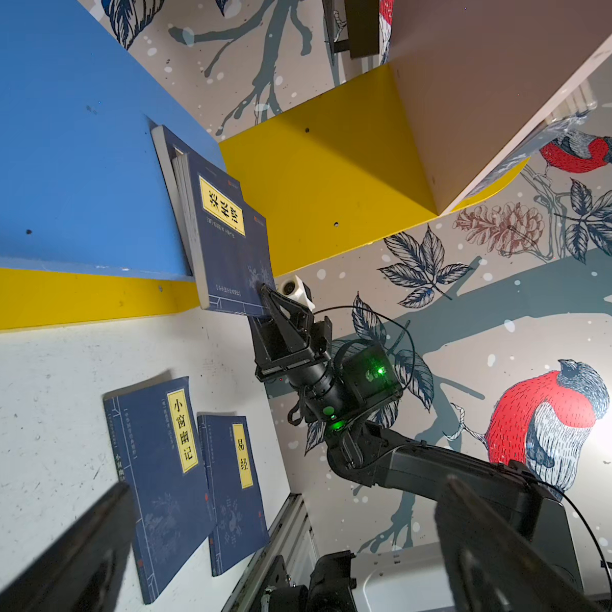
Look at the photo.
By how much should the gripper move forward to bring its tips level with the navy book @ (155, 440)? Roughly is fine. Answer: 22 centimeters
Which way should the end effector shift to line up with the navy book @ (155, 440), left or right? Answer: Left
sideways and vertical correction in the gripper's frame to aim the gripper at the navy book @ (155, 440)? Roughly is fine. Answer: Left: 14 centimeters and down: 23 centimeters
